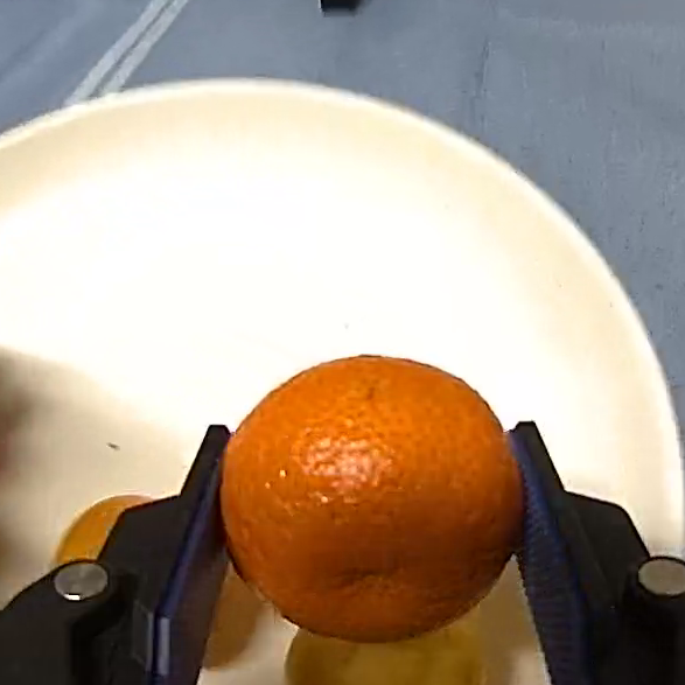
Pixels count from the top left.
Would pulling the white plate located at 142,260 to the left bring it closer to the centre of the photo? No.
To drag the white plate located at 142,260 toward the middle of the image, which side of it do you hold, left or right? Right.
